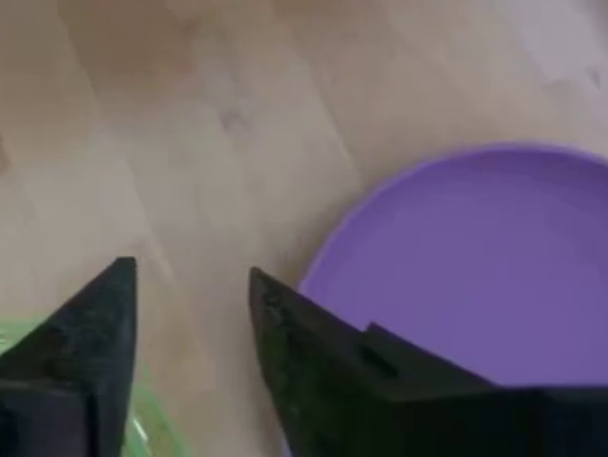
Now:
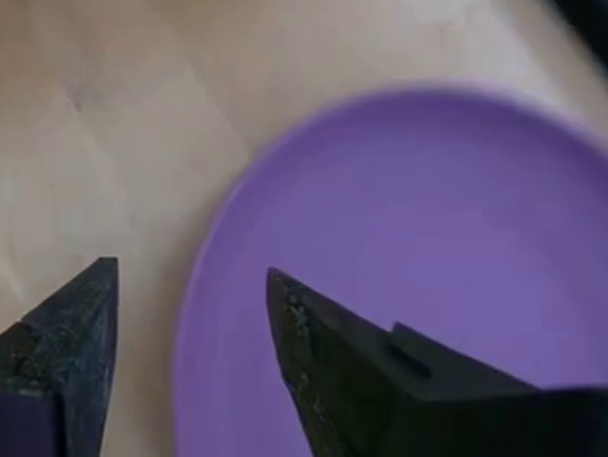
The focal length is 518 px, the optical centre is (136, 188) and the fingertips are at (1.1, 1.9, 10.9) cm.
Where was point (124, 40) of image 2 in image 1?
[270, 77]
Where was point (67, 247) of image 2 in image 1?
[205, 235]
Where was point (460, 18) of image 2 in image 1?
[586, 79]
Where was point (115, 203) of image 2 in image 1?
[246, 207]
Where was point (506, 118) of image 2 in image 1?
out of view
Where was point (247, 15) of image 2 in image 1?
[380, 63]
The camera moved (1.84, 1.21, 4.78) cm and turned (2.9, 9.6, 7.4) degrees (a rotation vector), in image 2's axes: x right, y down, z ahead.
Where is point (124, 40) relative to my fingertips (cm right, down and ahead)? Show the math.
Match in image 1: (270, 77)
Lens distortion: small
Without the rotation = (270, 77) rotated by (-2.9, -9.6, -7.4) degrees = (167, 96)
Shift in y = 96 - 40 = 56 px
Pixels from centre = 96 - 188 = -92 px
Depth = (focal length · move down - pixels from centre · move ahead) / shift = (518 · 1.21 - (-92) · 4.78) / 56 = (626.78 - (-439.76)) / 56 = 1066.54 / 56 = 19.0 cm
Right of the camera = (x - centre x) · depth / focal length = (124 - 136) · 19.0 / 518 = -0.4 cm
Down from the camera = (y - centre y) · depth / focal length = (40 - 188) · 19.0 / 518 = -5.4 cm
Offset = (right, down, depth) - fingertips = (-0.4, -5.4, 19.0) - (1.1, 1.9, 10.9) = (-1.5, -7.3, 8.1) cm
If I closed now, would that point be between the fingertips? no
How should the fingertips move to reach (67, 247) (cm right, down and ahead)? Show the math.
Match in image 1: (205, 235)
Lens distortion: small
Without the rotation = (205, 235) rotated by (-2.9, -9.6, -7.4) degrees = (125, 257)
Shift in x = 125 - 67 = 58 px
Pixels from centre = 125 - 136 = -11 px
Depth = (focal length · move right - pixels from centre · move ahead) / shift = (518 · 1.84 - (-11) · 4.78) / 58 = (953.12 - (-52.58)) / 58 = 1005.7 / 58 = 17.3 cm
Right of the camera = (x - centre x) · depth / focal length = (67 - 136) · 17.3 / 518 = -2.3 cm
Down from the camera = (y - centre y) · depth / focal length = (247 - 188) · 17.3 / 518 = 2.0 cm
Offset = (right, down, depth) - fingertips = (-2.3, 2.0, 17.3) - (1.1, 1.9, 10.9) = (-3.4, 0.1, 6.4) cm
If I closed now, would that point be between the fingertips? no
